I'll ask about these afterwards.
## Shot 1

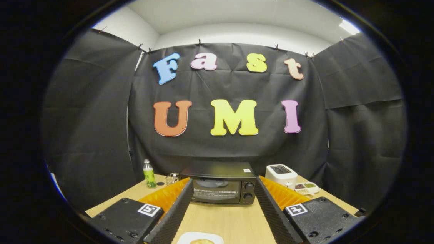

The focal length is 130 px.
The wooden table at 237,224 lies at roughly 307 millimetres from the camera.
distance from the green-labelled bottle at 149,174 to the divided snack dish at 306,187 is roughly 893 millimetres
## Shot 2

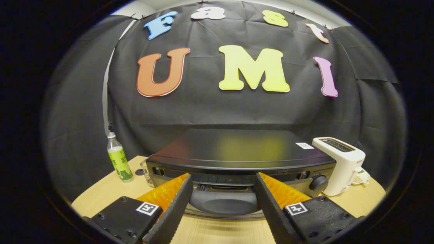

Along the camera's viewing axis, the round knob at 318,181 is 128 millimetres out.
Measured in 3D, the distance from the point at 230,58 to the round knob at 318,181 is 642 millimetres.
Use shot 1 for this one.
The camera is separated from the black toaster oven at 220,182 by 441 millimetres.
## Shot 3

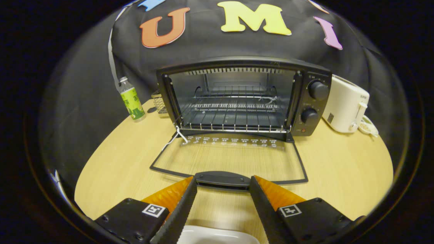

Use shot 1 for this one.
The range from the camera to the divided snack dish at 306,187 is 474 millimetres.
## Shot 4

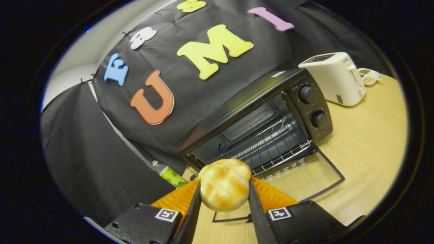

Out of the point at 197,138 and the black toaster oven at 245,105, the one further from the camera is the point at 197,138.
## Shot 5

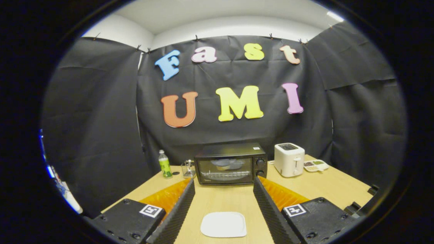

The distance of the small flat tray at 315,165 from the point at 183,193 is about 753 millimetres.
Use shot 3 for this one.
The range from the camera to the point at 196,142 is 282 millimetres.
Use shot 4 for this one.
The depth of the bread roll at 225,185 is 106 millimetres.
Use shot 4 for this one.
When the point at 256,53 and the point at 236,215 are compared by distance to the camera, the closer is the point at 236,215.
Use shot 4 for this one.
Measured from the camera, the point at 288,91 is 180 millimetres away.
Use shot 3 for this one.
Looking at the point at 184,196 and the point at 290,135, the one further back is the point at 290,135.
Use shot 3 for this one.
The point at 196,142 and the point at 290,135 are 209 millimetres apart.
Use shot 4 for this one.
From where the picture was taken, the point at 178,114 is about 665 millimetres away.
